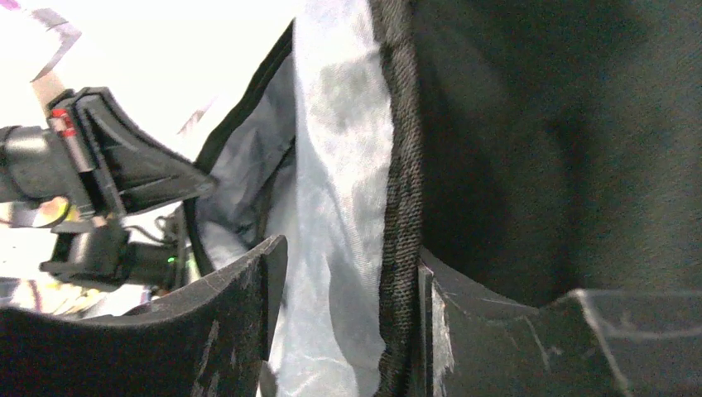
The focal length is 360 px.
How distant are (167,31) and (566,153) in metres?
0.580

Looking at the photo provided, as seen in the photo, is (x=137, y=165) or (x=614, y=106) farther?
(x=137, y=165)

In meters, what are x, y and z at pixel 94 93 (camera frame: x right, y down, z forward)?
(-0.206, -0.081, 0.279)

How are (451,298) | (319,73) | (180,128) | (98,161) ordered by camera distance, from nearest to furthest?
(451,298) → (319,73) → (98,161) → (180,128)

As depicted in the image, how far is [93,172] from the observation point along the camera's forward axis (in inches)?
11.16

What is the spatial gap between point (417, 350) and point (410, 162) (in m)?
0.055

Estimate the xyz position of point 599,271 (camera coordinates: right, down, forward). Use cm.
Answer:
(10.4, 3.2, 15.3)

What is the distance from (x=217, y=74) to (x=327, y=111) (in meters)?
0.569

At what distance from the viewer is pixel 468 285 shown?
8.7 cm

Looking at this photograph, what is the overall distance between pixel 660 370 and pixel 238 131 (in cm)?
31.8

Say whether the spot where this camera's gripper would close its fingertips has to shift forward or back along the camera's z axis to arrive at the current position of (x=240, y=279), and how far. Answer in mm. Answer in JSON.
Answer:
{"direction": "back", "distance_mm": 57}

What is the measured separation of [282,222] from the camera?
37.3 cm

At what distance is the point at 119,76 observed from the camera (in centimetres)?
58.5

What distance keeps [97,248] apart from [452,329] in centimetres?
52.0

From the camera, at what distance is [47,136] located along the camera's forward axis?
0.258 meters

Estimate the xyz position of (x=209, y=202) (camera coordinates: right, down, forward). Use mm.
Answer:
(-146, 5, 355)

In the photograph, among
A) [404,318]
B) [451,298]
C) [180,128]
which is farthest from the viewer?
[180,128]

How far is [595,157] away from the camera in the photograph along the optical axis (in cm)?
16.1

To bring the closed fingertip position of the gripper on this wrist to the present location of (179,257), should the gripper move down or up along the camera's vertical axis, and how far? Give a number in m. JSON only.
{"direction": "down", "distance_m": 0.072}

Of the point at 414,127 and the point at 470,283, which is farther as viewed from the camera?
the point at 414,127

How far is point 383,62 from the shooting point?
4.59 inches

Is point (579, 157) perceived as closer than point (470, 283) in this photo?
No

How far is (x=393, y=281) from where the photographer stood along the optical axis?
110mm

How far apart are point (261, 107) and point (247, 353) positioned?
0.805 ft

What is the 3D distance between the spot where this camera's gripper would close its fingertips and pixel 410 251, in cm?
4.6

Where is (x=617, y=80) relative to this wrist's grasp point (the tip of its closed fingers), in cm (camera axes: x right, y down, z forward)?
(12.1, -7.0, 0.8)

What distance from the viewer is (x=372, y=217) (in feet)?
0.380
